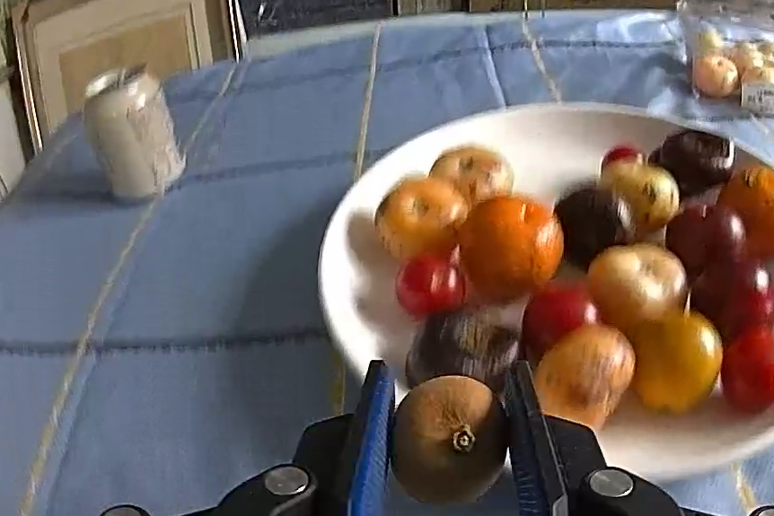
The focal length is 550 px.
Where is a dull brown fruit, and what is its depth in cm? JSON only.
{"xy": [449, 426], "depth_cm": 10.6}
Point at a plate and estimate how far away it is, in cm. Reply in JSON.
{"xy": [554, 147], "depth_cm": 34.4}
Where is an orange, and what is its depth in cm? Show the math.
Pixel: (509, 240)
Edge pixels: (461, 266), (559, 225)
Size in pixels = sqrt((559 - 461)^2 + (266 - 225)^2) = 106 px
Actual size: about 4.7 cm
Depth = focal length * actual size / size in pixels = 550 * 4.7 / 106 = 24.4 cm
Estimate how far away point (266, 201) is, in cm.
35.2
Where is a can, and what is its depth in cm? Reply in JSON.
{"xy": [130, 130], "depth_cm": 33.7}
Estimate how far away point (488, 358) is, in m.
0.21
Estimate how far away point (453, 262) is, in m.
0.25
